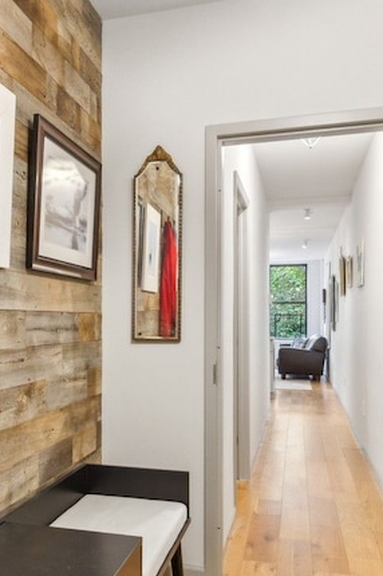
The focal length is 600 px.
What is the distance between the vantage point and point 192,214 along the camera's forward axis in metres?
2.88

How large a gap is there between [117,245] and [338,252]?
6.72 metres

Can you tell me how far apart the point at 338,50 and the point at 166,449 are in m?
1.91

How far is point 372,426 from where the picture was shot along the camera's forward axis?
4.96m

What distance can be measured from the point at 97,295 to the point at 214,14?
4.57ft

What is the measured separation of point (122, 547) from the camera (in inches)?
62.9

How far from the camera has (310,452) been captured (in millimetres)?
5520

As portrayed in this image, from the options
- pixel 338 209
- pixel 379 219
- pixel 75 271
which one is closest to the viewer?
pixel 75 271

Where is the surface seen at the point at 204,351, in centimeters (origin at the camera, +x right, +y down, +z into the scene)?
(5, 30, 281)

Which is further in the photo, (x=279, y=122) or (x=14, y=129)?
(x=279, y=122)

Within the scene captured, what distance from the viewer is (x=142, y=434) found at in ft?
9.27

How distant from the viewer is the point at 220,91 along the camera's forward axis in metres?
2.87

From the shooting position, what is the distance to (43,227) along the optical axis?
2.16 metres

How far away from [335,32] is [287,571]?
2.44m

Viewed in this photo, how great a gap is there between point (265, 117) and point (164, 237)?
69 cm

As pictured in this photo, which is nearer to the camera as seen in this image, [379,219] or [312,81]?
[312,81]

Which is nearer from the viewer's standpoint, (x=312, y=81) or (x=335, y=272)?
(x=312, y=81)

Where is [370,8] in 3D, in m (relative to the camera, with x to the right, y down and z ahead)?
(0.73, -1.16, 2.76)

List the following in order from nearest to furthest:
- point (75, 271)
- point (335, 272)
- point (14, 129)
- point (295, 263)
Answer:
point (14, 129) → point (75, 271) → point (335, 272) → point (295, 263)

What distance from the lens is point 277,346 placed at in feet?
46.3

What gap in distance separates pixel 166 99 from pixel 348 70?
2.61ft

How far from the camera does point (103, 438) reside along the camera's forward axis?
2.86 meters

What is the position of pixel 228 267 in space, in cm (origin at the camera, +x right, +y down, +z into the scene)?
(20, -11, 369)
